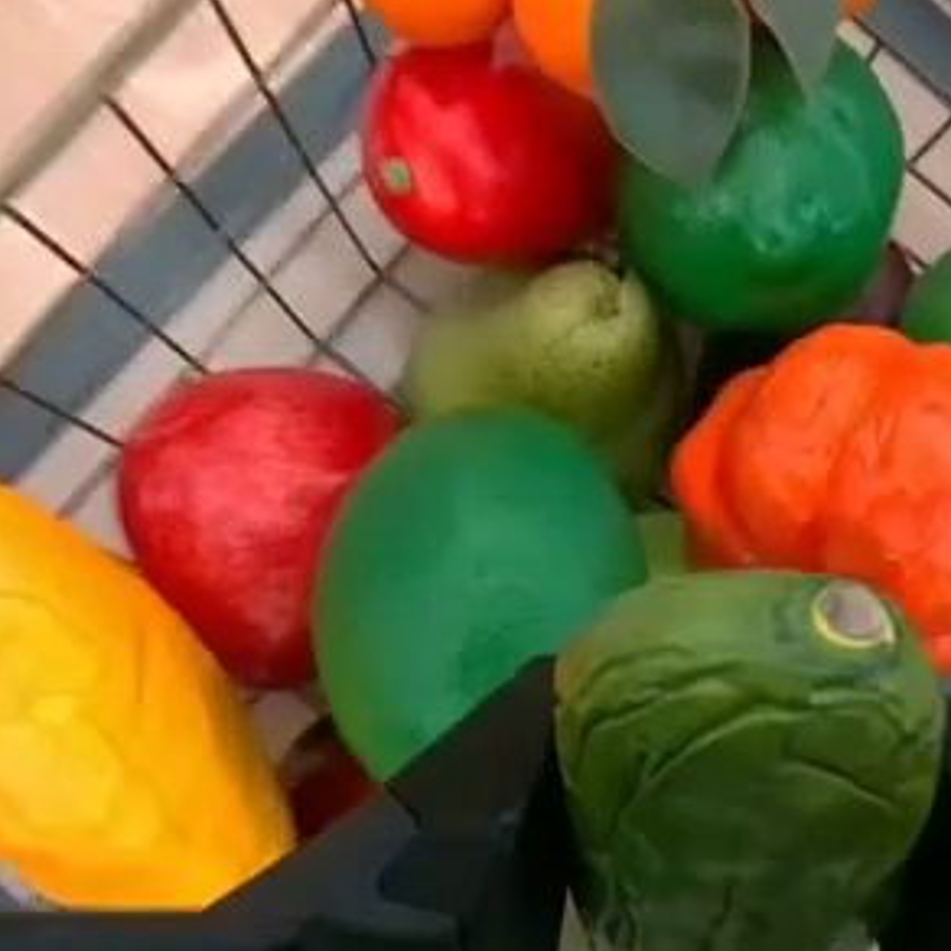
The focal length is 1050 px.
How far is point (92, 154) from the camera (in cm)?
31.2
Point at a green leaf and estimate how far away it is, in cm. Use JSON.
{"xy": [669, 8], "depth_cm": 18.9}
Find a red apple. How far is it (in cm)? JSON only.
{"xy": [249, 454], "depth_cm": 23.6}
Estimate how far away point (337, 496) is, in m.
0.24
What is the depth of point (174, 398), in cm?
25.0
